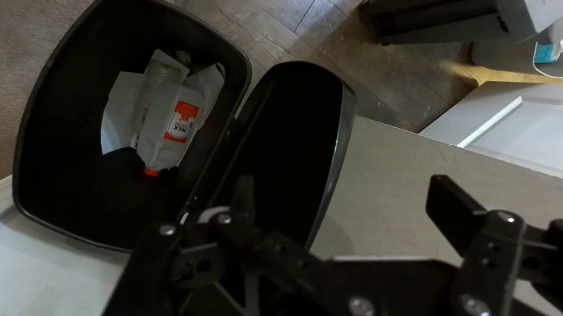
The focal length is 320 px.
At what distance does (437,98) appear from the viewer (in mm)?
1300

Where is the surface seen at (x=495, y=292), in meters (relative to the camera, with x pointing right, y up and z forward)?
(0.048, -0.031, 0.073)

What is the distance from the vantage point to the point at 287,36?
43.10 inches

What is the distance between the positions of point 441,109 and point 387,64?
318 millimetres

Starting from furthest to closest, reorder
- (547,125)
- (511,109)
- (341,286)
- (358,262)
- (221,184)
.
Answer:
(511,109) → (547,125) → (221,184) → (358,262) → (341,286)

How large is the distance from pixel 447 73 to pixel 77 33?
1.26m

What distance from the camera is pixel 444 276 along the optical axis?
90 millimetres

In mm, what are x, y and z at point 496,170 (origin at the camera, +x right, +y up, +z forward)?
(334, -19, 507)

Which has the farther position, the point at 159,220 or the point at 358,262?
the point at 159,220

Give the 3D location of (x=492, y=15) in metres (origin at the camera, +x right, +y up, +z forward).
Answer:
(0.411, 0.282, 0.635)

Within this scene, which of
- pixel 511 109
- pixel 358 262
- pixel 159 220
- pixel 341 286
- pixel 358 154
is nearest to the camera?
pixel 341 286

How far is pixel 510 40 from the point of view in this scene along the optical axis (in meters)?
0.60

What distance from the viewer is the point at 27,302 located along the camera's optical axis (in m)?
0.47

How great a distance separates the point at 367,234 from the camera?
2.042 ft

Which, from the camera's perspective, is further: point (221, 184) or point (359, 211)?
point (359, 211)

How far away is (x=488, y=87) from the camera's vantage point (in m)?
1.28

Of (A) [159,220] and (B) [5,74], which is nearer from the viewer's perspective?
(A) [159,220]

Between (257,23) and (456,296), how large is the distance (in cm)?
110.4

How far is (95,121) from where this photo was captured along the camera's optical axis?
75.5 cm

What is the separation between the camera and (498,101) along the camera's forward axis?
117.4 cm

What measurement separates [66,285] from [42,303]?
0.04 metres

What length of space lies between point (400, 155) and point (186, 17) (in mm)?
503

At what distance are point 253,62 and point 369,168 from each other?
22.32 inches
